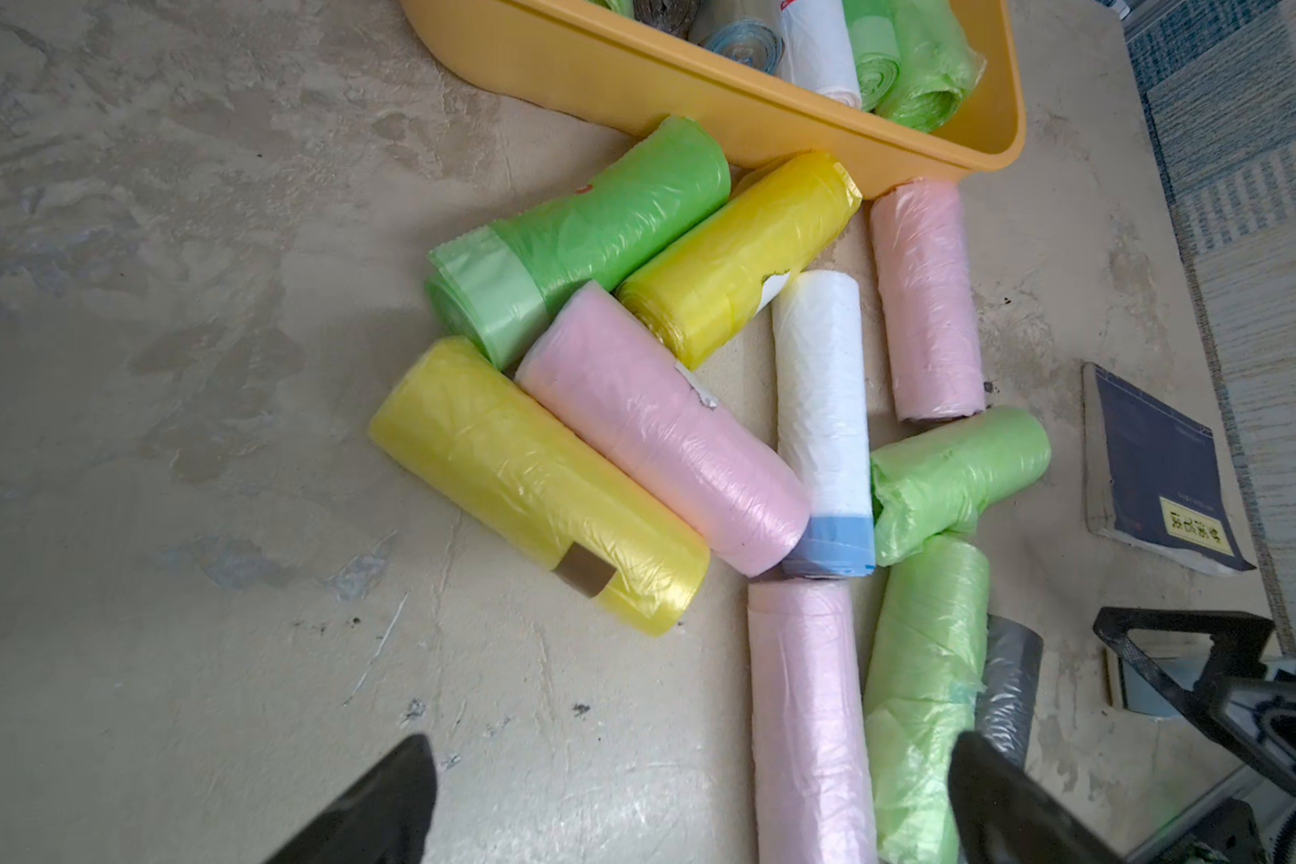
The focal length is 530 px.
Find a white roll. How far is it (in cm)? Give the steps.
Position in the image: (816, 308)
Endpoints: (778, 426), (866, 422)
Apparent span = sqrt((866 - 778)^2 + (426 - 422)^2) = 88 px
Real span ≈ 4.3 cm
Depth = focal length * real span / apparent span = 530 * 4.3 / 88 = 25.9 cm
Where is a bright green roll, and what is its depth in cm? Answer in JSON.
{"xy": [932, 621], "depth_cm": 25.8}
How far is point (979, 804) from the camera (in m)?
0.086
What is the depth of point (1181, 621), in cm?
28.3
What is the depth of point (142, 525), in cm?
16.9
